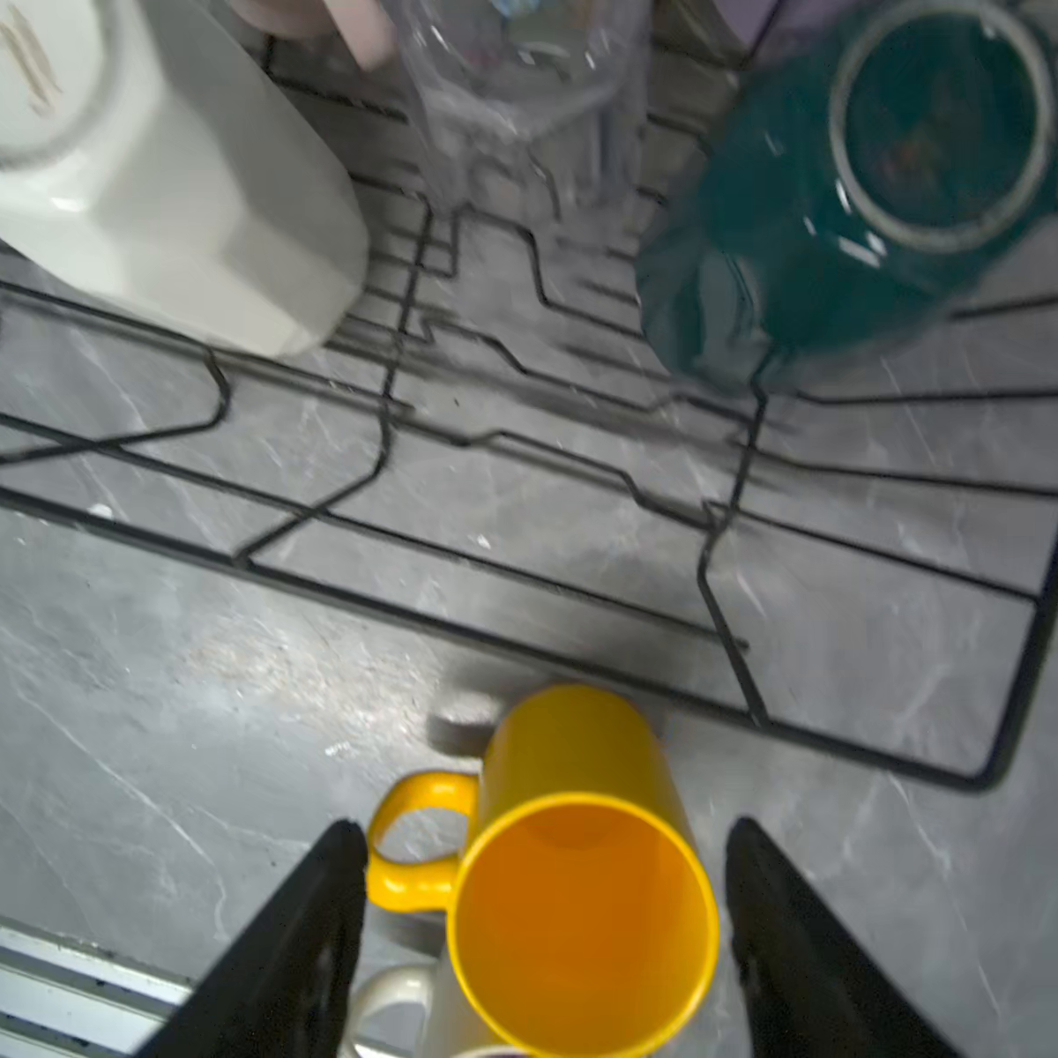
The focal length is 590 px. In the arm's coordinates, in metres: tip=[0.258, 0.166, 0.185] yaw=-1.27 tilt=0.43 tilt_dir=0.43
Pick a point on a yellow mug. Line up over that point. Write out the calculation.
Yellow mug: at (572, 894)
Going straight down, the gripper lands at: (553, 613)
Gap right in the picture ≈ 0.008 m
Gap up in the picture ≈ -0.097 m
Picture right, in the arm's axes = (cos(yaw), sin(yaw)) = (cos(-1.27), sin(-1.27)) = (0.296, -0.955)
Picture up, in the arm's axes = (-sin(yaw), cos(yaw)) = (0.955, 0.296)
Move = gap right · picture right + gap up · picture up = 0.008 · (0.296, -0.955) + (-0.097) · (0.955, 0.296) = (-0.090, -0.036) m
New position = tip + move = (0.258, 0.166) + (-0.090, -0.036) = (0.168, 0.130) m
Length of the move = √((-0.090)² + (-0.036)²) = 0.097 m
Lined up before the move (within 0.02 m)? 0.097 ≥ 0.02, so no
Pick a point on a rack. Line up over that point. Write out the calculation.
Rack: at (449, 383)
Going straight down, the gripper lands at: (553, 613)
Gap right in the picture ≈ -0.046 m
Gap up in the picture ≈ 0.096 m
Picture right, in the arm's axes = (cos(yaw), sin(yaw)) = (cos(-1.27), sin(-1.27)) = (0.296, -0.955)
Picture up, in the arm's axes = (-sin(yaw), cos(yaw)) = (0.955, 0.296)
Move = gap right · picture right + gap up · picture up = -0.046 · (0.296, -0.955) + 0.096 · (0.955, 0.296) = (0.078, 0.072) m
New position = tip + move = (0.258, 0.166) + (0.078, 0.072) = (0.336, 0.238) m
Length of the move = √(0.078² + 0.072²) = 0.106 m
Lined up before the move (within 0.02 m)? 0.106 ≥ 0.02, so no
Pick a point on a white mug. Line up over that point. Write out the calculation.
White mug: at (437, 994)
Going straight down, the gripper lands at: (553, 613)
Gap right in the picture ≈ -0.045 m
Gap up in the picture ≈ -0.133 m
Picture right, in the arm's axes = (cos(yaw), sin(yaw)) = (cos(-1.27), sin(-1.27)) = (0.296, -0.955)
Picture up, in the arm's axes = (-sin(yaw), cos(yaw)) = (0.955, 0.296)
Move = gap right · picture right + gap up · picture up = -0.045 · (0.296, -0.955) + (-0.133) · (0.955, 0.296) = (-0.140, 0.004) m
New position = tip + move = (0.258, 0.166) + (-0.140, 0.004) = (0.118, 0.170) m
Length of the move = √((-0.140)² + 0.004²) = 0.140 m
Lined up before the move (within 0.02 m)? 0.140 ≥ 0.02, so no
